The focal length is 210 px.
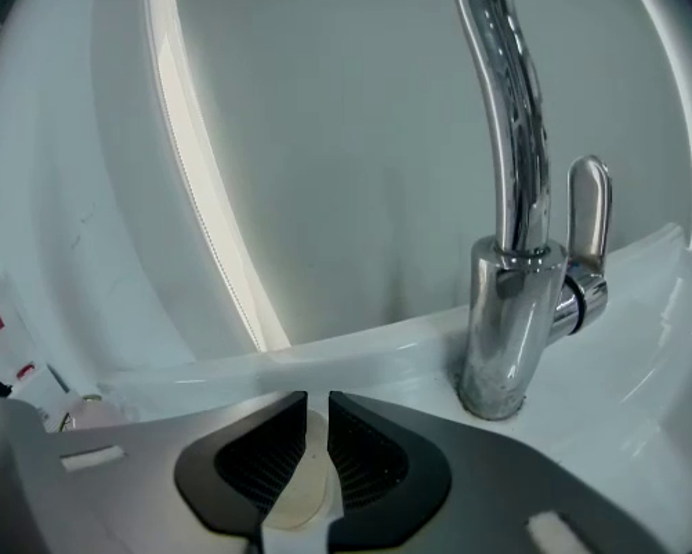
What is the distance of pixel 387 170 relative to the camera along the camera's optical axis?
0.256 metres

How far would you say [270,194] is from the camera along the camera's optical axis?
0.846 ft

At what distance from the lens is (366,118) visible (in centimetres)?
23.5

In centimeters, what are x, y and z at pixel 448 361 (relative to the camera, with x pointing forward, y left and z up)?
(14.0, -7.6, -6.0)

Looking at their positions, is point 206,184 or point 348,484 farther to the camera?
point 206,184

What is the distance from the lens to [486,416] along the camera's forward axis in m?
0.109

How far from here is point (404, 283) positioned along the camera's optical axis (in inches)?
11.90

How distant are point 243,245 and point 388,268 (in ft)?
0.682

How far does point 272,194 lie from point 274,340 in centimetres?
22.0

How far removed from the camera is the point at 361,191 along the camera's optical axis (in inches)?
10.34

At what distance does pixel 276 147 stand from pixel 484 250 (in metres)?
0.262

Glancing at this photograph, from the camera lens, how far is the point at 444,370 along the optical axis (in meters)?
0.142

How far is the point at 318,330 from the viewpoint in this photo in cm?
32.0

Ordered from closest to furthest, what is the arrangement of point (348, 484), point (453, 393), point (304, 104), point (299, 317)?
point (348, 484), point (453, 393), point (304, 104), point (299, 317)

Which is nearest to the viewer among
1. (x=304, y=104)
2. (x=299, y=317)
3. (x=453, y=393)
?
(x=453, y=393)

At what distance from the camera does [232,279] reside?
0.268 metres

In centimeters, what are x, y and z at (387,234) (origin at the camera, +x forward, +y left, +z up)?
(28.1, -5.6, 5.8)

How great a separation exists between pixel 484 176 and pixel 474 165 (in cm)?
2.1

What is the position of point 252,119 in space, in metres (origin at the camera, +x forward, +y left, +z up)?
(0.226, 0.117, 0.211)

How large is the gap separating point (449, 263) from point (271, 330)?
289mm

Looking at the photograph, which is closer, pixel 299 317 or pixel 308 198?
pixel 308 198

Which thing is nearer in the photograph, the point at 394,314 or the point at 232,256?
the point at 232,256

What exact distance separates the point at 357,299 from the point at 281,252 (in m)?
0.129
